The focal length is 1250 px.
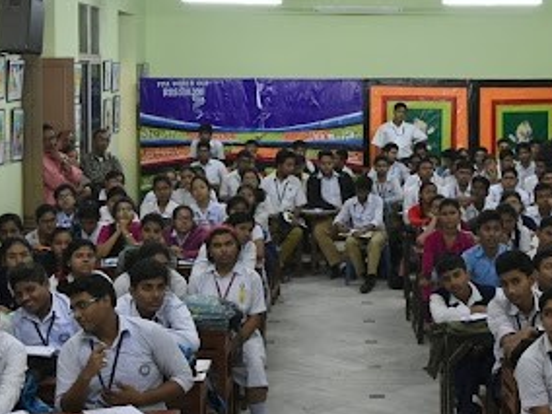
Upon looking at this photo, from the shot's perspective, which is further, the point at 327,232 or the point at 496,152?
the point at 496,152

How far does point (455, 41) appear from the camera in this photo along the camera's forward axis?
20.9 meters

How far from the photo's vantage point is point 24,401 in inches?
231

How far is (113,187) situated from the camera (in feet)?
39.3

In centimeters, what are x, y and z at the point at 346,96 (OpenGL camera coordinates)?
(111, 173, -1943)

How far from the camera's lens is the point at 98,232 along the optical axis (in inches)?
430

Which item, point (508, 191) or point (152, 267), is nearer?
point (152, 267)

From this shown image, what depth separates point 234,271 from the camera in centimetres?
837

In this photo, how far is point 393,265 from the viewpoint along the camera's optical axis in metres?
14.0

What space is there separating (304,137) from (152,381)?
13.6 metres

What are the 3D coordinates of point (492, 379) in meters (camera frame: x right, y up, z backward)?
(1.21, -0.97, -6.96)

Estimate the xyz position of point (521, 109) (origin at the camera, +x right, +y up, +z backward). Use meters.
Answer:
(3.85, 1.52, -19.33)

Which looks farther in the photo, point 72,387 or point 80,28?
point 80,28

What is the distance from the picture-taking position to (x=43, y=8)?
12545 mm

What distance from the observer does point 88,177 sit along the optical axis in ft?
48.1

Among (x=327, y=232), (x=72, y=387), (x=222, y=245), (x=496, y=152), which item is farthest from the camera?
(x=496, y=152)

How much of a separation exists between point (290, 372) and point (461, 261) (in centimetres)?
217

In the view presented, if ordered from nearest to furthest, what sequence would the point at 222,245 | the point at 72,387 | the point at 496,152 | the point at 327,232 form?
1. the point at 72,387
2. the point at 222,245
3. the point at 327,232
4. the point at 496,152

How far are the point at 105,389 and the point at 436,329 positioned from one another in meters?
2.44

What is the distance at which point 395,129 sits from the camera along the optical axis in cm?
1884

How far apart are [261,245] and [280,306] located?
2.26 m

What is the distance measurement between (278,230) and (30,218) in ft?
10.4

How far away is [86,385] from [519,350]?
2251mm
